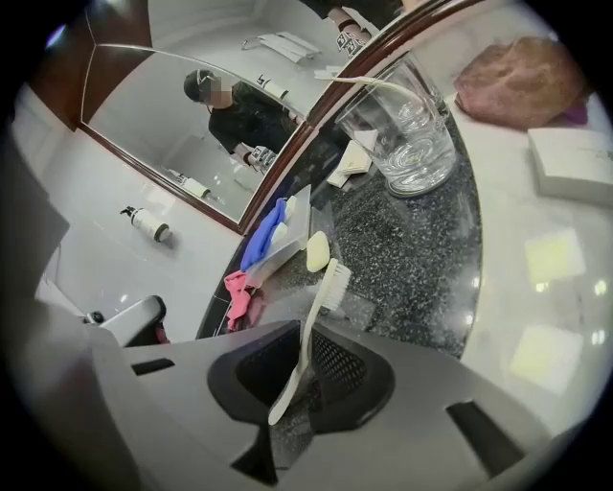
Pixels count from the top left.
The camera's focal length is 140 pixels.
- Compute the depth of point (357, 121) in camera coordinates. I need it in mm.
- Maybe 82 millimetres.
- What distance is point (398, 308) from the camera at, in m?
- Depth: 0.083 metres.
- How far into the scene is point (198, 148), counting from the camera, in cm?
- Roughly 120.3 centimetres from the viewpoint.
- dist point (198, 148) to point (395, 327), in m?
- They're about 2.087 metres apart.
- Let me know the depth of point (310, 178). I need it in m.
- Approximately 0.351 metres.
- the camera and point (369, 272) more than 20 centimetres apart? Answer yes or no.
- no
